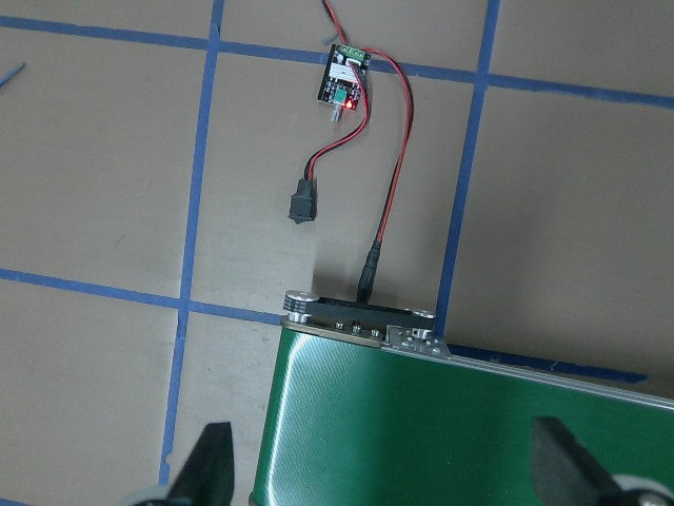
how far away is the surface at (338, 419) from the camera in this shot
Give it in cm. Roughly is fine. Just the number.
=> 38
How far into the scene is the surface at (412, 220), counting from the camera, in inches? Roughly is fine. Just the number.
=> 17
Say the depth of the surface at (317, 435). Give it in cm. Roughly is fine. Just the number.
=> 39
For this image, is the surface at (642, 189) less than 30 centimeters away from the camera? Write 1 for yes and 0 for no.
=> 0
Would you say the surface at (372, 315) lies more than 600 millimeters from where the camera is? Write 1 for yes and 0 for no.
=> 0
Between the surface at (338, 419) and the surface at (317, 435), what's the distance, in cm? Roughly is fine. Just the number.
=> 2
